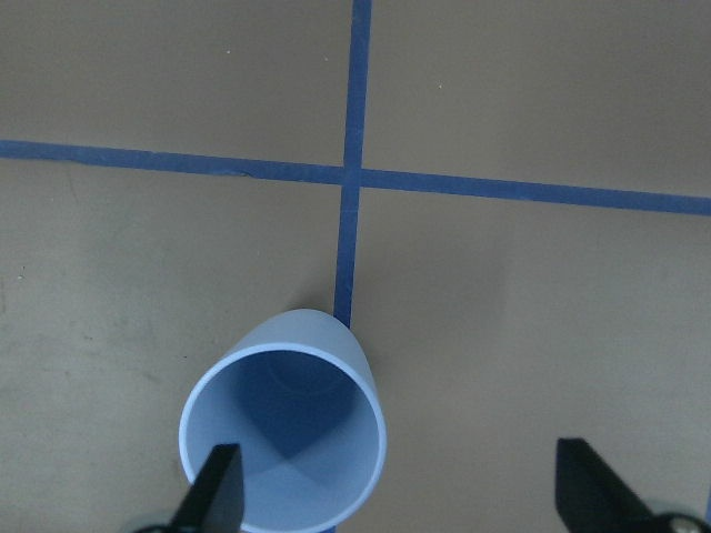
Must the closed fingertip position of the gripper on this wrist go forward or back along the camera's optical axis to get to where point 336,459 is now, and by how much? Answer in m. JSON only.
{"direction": "forward", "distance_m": 0.076}

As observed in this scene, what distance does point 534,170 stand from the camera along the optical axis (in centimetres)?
28.0

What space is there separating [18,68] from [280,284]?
179mm

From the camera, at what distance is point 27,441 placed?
1.002 ft

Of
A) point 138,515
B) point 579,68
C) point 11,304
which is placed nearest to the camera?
point 579,68

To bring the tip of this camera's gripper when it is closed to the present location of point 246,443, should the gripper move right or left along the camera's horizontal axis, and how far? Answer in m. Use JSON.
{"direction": "left", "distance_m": 0.062}

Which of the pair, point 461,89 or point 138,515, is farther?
point 138,515

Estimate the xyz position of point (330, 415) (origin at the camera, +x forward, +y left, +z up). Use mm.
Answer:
(279, 15, -81)

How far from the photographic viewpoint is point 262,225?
0.935 ft

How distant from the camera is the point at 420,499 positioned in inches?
12.29

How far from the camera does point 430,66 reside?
0.890ft

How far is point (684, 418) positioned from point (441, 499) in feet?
0.498

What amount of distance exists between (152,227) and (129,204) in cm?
1.7

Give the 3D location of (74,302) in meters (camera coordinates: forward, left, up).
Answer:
(0.292, 0.160, -0.020)

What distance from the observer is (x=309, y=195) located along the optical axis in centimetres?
28.2

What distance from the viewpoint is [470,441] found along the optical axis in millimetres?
306

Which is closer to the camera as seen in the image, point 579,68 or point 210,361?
point 579,68

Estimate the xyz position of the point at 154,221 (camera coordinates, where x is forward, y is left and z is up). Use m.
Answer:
(0.284, 0.112, 0.025)

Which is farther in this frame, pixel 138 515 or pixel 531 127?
pixel 138 515

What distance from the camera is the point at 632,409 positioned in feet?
0.994

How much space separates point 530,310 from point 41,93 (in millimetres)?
291

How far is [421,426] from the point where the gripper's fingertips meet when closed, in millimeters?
151

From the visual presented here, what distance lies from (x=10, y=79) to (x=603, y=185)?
1.060ft

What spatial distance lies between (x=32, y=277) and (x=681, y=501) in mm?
405

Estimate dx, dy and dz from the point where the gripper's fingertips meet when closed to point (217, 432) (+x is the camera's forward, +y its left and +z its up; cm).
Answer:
(5.4, 7.0, -1.1)

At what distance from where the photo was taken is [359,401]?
0.257 metres

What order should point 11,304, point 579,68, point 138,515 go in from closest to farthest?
point 579,68 → point 11,304 → point 138,515
